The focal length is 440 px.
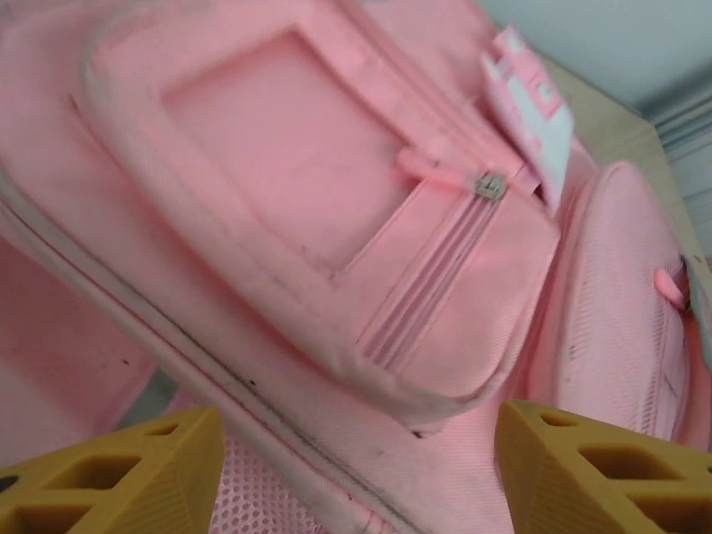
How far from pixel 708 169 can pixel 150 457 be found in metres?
0.922

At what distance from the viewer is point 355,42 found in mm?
179

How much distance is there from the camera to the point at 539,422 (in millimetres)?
78

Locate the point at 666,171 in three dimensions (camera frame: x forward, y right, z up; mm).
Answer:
(682, 497, 150)

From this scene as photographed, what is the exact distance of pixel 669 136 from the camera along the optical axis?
0.768m

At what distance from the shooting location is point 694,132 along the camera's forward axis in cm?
73.7

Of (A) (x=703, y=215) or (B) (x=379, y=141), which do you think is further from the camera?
(A) (x=703, y=215)

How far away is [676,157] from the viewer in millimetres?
756

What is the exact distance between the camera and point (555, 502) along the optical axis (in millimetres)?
68

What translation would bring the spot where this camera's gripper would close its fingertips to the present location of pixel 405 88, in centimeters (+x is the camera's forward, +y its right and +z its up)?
(9.0, 2.1, 11.0)

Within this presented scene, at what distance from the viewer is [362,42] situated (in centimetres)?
18.0

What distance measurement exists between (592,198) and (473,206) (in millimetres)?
95

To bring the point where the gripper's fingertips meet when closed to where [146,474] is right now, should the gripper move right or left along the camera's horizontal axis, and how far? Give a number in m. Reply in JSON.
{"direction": "left", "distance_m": 0.033}

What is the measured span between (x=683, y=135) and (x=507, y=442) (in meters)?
0.899

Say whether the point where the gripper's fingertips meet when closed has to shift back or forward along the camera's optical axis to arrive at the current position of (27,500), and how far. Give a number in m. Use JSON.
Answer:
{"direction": "back", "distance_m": 0.034}

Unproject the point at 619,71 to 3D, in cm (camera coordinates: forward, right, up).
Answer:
(71.7, 44.4, 32.4)

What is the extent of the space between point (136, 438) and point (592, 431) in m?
0.080

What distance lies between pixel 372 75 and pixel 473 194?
6.4 cm

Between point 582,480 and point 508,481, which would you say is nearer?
point 582,480

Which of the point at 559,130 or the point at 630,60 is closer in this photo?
the point at 559,130

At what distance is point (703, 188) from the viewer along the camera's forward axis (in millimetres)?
720

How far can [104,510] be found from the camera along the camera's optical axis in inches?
2.24

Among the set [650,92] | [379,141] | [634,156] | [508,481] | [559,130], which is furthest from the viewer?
[650,92]

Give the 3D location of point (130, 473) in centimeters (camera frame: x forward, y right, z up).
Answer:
(6.6, -3.4, -3.1)

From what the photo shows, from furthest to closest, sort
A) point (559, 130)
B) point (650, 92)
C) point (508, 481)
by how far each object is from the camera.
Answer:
point (650, 92)
point (559, 130)
point (508, 481)

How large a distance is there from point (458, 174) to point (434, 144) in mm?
16

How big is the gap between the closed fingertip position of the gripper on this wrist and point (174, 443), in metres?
0.038
